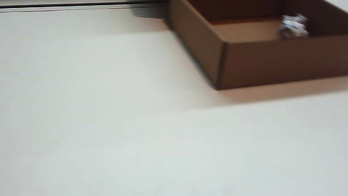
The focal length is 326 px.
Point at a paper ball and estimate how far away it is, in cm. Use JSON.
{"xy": [294, 25], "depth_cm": 47.1}
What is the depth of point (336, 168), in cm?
29.5
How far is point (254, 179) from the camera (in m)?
0.281
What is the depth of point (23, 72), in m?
0.406
